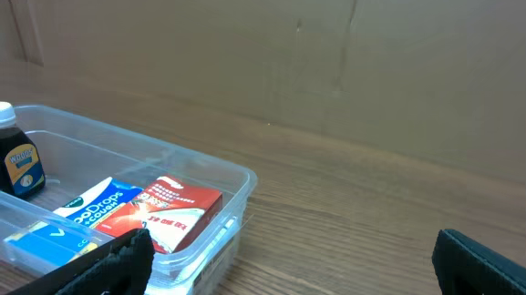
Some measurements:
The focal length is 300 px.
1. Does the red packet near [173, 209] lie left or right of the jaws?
left
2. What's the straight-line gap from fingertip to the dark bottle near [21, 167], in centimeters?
40.4 centimeters
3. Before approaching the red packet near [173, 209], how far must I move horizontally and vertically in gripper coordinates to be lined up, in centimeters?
left: 10.4 centimeters, down: 9.8 centimeters
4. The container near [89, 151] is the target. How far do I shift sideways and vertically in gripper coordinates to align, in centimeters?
left: 25.1 centimeters, down: 9.8 centimeters
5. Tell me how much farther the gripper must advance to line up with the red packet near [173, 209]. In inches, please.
5.6 inches
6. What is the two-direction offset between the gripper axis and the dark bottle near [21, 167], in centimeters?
left: 31.8 centimeters, down: 10.5 centimeters
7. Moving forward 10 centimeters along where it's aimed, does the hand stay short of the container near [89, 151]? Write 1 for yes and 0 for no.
1
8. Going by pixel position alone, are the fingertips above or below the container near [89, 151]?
below
